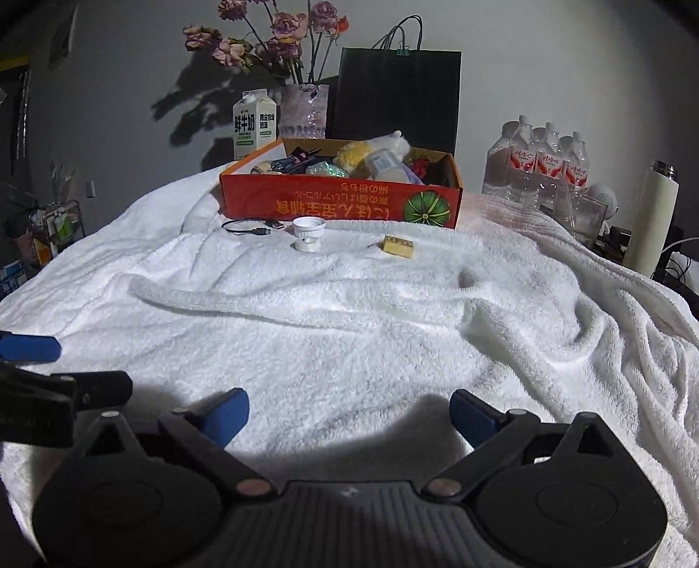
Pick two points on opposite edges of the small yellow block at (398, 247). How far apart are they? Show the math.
Real size ~ 3.4 cm
Opposite edges: (381, 242), (413, 251)
Size in the image = sqrt((413 - 381)**2 + (251 - 242)**2) = 33 px
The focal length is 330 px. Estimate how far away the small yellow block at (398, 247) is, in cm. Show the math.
Distance = focal length * real size / size in the image = 330 * 3.4 / 33 = 34.0 cm
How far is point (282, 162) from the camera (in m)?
0.493
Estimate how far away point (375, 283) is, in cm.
23.2
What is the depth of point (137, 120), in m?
0.856
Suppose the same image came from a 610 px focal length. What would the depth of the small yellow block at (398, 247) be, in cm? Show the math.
Distance = focal length * real size / size in the image = 610 * 3.4 / 33 = 62.8 cm
